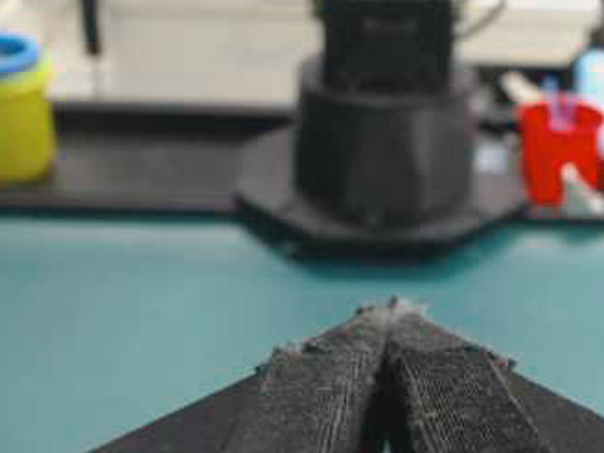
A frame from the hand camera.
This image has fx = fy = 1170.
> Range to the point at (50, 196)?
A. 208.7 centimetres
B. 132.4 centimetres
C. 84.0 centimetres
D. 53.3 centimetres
C.
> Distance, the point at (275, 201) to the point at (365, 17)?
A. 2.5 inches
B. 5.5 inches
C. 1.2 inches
B.
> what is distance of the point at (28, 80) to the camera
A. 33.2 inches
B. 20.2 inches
A.
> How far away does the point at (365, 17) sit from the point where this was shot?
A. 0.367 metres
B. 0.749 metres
B.
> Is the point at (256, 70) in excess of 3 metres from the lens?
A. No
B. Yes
A.
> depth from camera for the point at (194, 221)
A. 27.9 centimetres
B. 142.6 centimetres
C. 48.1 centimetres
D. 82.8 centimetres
D.
